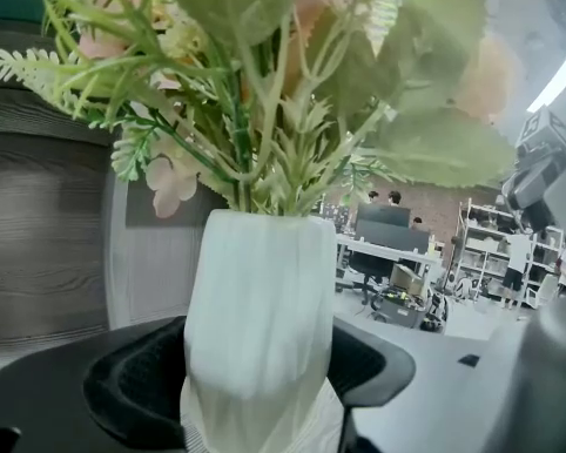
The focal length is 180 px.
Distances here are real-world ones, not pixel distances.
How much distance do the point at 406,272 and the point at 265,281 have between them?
226.6 cm

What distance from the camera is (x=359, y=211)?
2008 millimetres

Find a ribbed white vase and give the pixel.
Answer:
[258, 328]

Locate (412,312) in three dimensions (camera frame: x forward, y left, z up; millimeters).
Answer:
(1319, -1161, -740)

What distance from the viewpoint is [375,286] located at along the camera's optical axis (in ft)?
7.208

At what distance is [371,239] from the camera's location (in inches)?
75.27

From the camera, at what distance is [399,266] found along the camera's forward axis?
77.70 inches

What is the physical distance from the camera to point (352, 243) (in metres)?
1.964

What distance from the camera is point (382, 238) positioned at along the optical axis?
1849mm

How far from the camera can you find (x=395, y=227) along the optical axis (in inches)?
69.92

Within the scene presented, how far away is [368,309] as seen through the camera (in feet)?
5.959

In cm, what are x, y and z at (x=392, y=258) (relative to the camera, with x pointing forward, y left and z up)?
(174.2, -116.3, -33.1)
